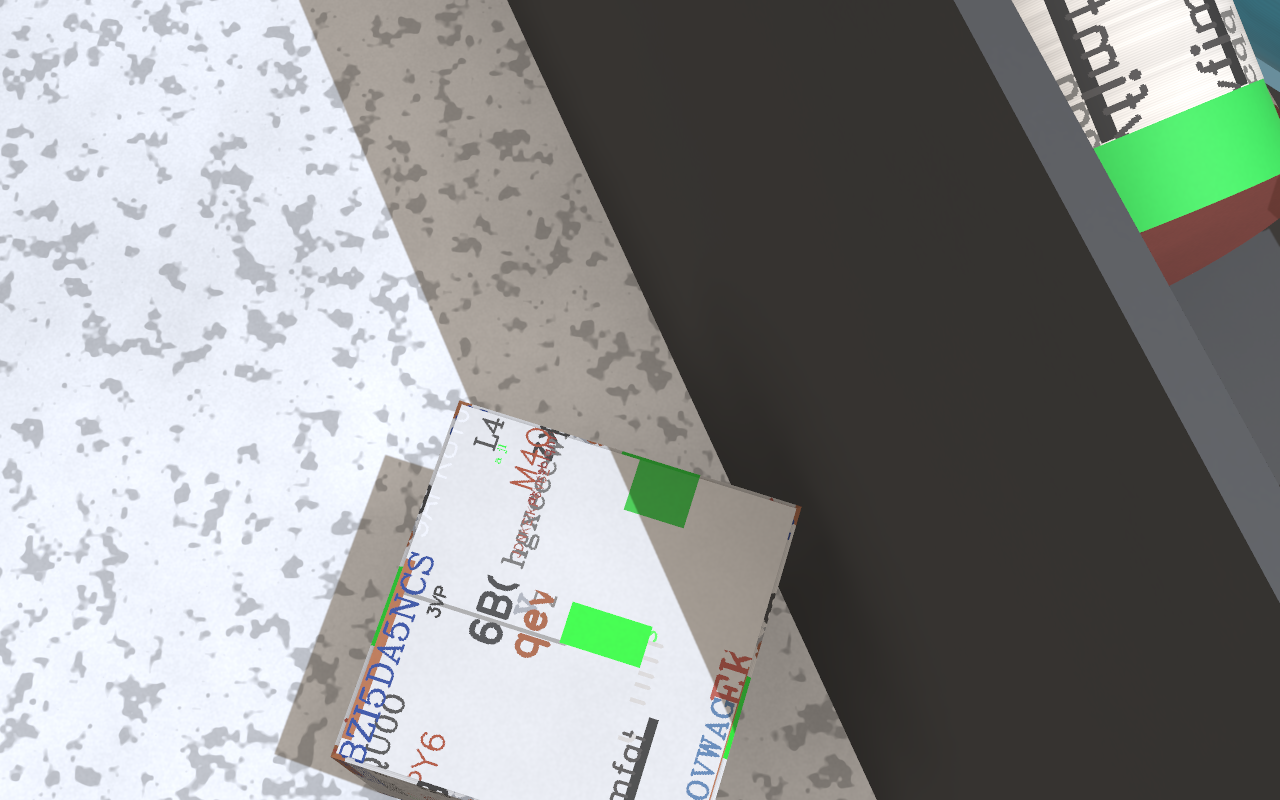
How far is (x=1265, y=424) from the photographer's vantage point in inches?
15.21

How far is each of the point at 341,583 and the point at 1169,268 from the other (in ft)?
0.614

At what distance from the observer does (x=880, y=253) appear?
0.724ft

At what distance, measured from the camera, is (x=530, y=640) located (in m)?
0.297

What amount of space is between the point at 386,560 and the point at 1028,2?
0.583 feet

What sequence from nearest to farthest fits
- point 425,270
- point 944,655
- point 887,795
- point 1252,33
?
point 944,655 < point 1252,33 < point 887,795 < point 425,270

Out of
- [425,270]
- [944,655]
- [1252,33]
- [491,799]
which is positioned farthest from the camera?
[425,270]

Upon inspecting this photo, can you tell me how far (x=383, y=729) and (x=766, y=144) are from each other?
0.116m

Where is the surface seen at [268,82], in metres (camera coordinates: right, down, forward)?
(-0.085, -0.073, 0.406)

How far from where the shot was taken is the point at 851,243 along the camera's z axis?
0.757 ft

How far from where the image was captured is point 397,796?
0.351 meters

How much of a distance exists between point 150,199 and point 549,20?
0.100 m

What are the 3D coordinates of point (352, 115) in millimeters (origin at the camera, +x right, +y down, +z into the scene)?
(-65, -65, 405)

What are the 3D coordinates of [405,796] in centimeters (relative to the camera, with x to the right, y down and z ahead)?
(-4.5, 7.6, 34.0)

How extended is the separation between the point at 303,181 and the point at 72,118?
55 mm

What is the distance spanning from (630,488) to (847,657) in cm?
6.1

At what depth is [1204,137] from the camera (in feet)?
0.906

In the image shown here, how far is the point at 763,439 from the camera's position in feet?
1.087

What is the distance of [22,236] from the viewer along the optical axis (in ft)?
1.291

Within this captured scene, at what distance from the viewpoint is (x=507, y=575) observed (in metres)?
0.300

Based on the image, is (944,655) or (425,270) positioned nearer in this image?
(944,655)

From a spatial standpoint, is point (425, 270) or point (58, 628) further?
point (425, 270)

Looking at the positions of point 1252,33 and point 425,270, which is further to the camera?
point 425,270
